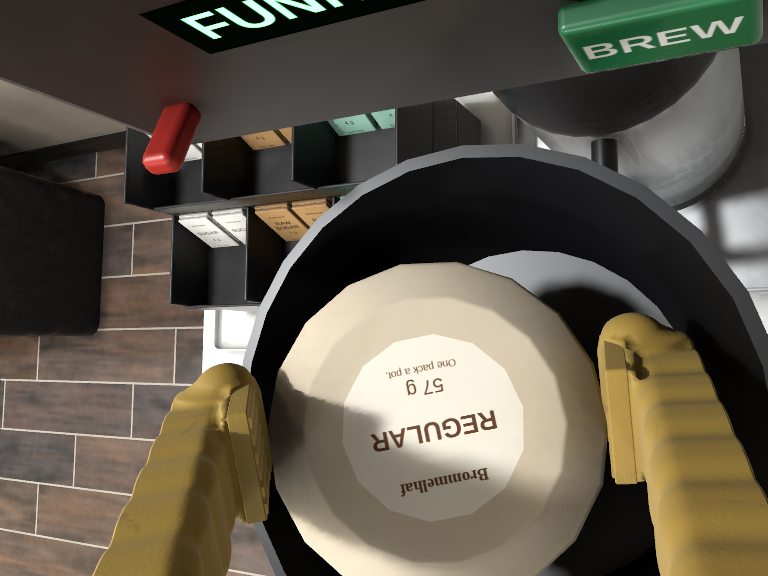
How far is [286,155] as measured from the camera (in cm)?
73.8

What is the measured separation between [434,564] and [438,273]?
8.9 centimetres

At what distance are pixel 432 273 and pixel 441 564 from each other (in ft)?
0.291

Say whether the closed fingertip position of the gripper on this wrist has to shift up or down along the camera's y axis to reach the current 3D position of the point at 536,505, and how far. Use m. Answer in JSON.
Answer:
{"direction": "down", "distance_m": 0.027}

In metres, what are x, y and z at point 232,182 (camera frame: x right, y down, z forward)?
(-0.154, -0.108, 0.733)

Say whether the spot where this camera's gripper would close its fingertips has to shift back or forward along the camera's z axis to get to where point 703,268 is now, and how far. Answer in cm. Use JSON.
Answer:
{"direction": "back", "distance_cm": 3.4}

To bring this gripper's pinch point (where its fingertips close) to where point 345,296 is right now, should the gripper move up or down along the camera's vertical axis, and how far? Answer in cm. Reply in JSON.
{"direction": "up", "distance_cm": 3.4}

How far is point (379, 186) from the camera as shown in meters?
0.242

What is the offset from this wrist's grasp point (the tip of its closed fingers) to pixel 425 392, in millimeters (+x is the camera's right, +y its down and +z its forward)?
(-2, -4, -10)

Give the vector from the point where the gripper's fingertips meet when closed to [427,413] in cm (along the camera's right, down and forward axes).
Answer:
(-0.1, 0.2, -1.1)

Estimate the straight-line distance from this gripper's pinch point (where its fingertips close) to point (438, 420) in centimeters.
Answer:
1.3

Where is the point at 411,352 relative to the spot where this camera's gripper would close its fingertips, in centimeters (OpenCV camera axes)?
(-0.6, -1.6, -0.7)

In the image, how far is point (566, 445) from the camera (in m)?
0.213

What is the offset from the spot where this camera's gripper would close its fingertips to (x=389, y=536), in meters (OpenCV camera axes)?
(-0.013, 0.037, -0.017)

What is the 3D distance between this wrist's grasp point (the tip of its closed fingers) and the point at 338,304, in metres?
0.043

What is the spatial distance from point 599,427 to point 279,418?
0.100m

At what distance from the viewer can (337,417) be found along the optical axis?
0.730 feet

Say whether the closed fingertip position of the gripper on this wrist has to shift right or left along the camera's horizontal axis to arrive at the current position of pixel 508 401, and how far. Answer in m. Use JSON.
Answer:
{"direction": "right", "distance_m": 0.023}

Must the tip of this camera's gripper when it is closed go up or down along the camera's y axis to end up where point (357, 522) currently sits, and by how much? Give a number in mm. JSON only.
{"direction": "down", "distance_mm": 34}

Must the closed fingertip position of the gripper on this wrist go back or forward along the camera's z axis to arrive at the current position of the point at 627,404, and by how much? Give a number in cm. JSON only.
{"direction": "back", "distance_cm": 4.3}
